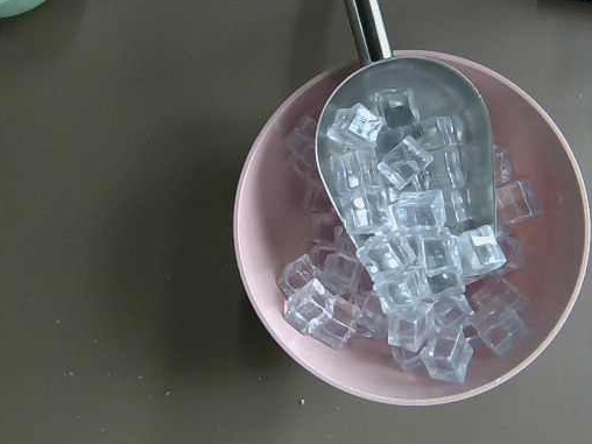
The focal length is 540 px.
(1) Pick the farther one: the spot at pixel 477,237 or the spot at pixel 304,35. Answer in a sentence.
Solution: Of the spot at pixel 477,237 and the spot at pixel 304,35, the one sitting further away is the spot at pixel 304,35.
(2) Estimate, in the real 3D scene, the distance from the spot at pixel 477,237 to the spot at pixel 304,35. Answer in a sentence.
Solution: The Euclidean distance from the spot at pixel 477,237 to the spot at pixel 304,35 measures 20.7 centimetres.
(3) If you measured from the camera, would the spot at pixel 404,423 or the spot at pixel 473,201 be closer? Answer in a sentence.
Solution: Of the spot at pixel 404,423 and the spot at pixel 473,201, the camera is closer to the spot at pixel 473,201.
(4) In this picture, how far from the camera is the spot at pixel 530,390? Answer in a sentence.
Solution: The scene depth at the spot at pixel 530,390 is 38.3 centimetres.
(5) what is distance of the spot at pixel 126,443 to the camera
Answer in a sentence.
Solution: Seen from the camera, the spot at pixel 126,443 lies at a depth of 39.9 centimetres.
